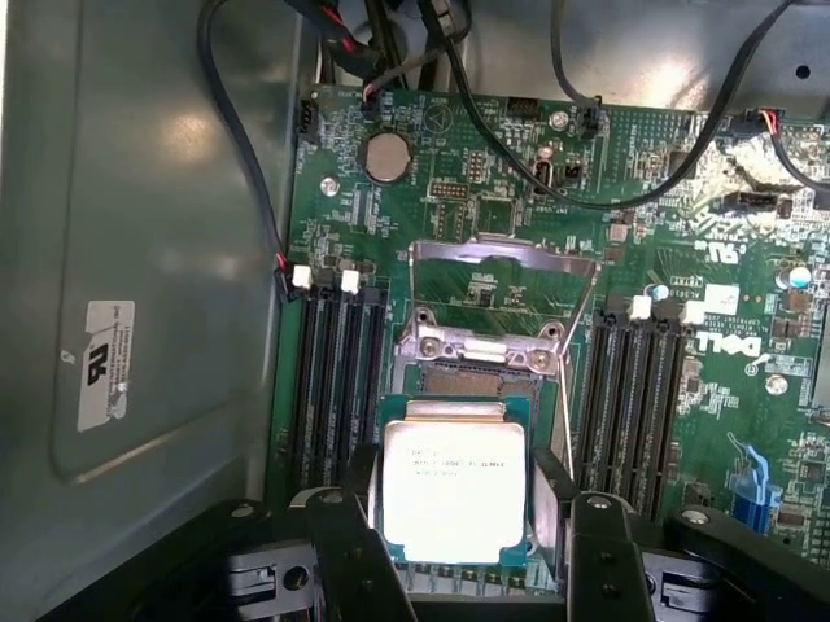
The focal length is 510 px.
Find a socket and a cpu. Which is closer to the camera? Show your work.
Socket: pixel (474, 376), depth ≈ 21.8 cm
Cpu: pixel (455, 478), depth ≈ 14.0 cm
Compare the depths: 14.0 < 21.8
Closer to the camera: cpu
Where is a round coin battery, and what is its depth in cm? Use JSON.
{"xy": [387, 156], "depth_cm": 21.7}
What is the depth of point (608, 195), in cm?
21.3
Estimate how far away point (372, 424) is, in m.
0.23
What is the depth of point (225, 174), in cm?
17.1
